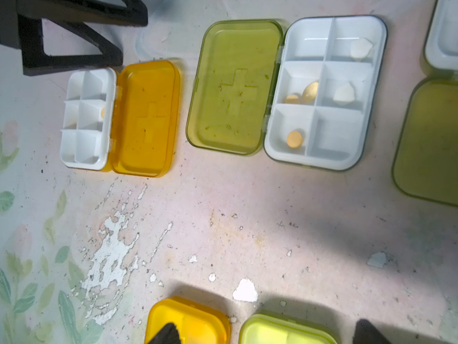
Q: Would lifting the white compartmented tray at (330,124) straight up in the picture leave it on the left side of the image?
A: no
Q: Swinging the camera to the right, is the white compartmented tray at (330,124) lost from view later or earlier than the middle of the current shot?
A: later
